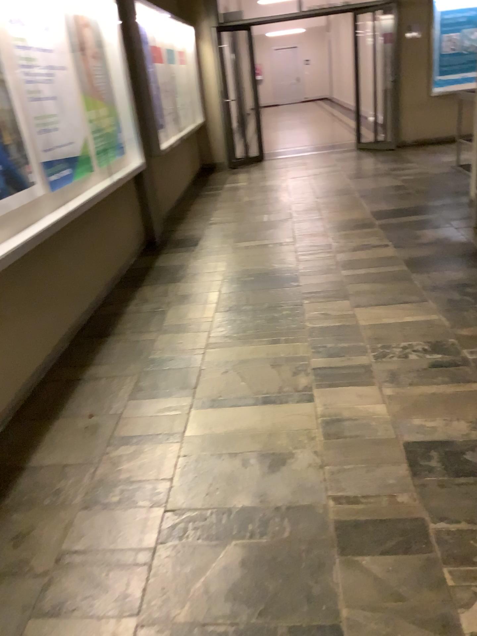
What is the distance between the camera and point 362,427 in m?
2.20

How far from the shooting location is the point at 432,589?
58.7 inches

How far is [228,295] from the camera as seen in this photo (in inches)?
147

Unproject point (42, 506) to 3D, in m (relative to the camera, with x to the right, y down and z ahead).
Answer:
(-0.73, 0.74, 1.98)

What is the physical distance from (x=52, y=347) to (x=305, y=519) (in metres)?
1.81

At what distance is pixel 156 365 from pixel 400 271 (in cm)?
194

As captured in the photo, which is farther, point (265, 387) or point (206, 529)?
point (265, 387)

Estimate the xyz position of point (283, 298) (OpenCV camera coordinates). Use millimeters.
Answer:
(312, -88, 3578)

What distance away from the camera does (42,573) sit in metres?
1.70

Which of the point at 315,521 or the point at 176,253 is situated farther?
the point at 176,253

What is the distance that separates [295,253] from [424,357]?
6.36 feet

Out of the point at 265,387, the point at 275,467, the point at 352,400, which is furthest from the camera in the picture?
the point at 265,387

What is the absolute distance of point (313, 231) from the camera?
16.1 ft

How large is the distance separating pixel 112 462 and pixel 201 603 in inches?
31.4

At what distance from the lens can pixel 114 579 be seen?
5.41ft

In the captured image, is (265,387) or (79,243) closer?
(265,387)

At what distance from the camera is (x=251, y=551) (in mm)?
1687

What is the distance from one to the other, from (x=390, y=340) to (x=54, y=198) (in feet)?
6.81

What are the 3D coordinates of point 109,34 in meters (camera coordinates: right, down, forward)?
(-1.04, -2.25, 4.28)

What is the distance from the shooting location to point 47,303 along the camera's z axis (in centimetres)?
297

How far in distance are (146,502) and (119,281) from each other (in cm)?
254

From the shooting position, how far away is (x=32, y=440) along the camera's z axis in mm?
2385

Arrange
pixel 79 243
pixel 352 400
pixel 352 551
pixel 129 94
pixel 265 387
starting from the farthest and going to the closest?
pixel 129 94, pixel 79 243, pixel 265 387, pixel 352 400, pixel 352 551
